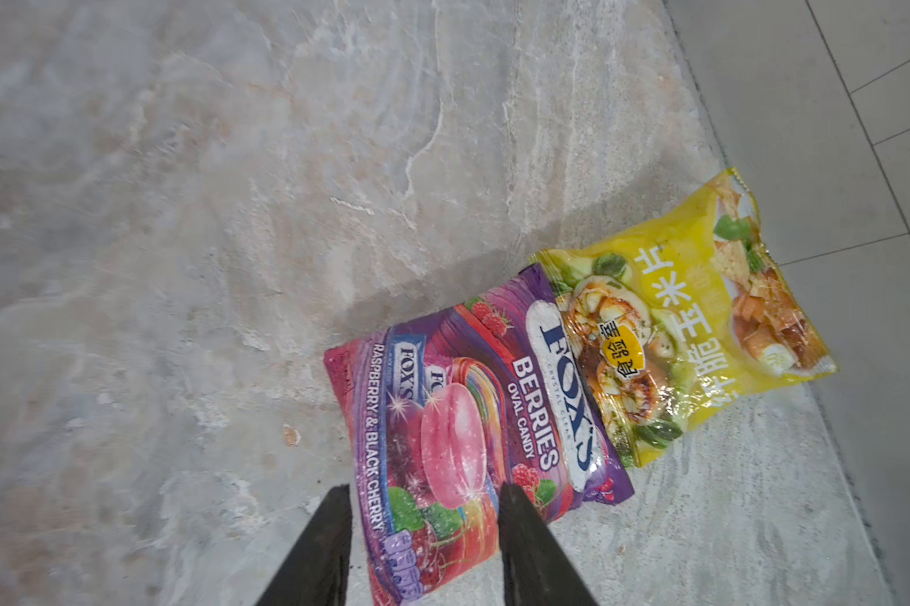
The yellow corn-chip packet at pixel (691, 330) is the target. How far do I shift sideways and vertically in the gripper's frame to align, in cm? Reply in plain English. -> In the end effector's frame, pointing the fingers straight at the yellow corn-chip packet at pixel (691, 330) calls for a shift of 14.6 cm to the right and 2.6 cm down.
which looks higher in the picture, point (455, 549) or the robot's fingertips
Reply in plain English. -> In the picture, the robot's fingertips appear higher than point (455, 549).
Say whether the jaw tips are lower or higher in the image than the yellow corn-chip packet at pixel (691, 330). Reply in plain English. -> The jaw tips are lower in the image.
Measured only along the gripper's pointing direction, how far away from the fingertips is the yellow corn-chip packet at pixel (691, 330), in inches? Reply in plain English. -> Only counting the approach direction, the yellow corn-chip packet at pixel (691, 330) is forward of the fingertip plane by 4.4 in.
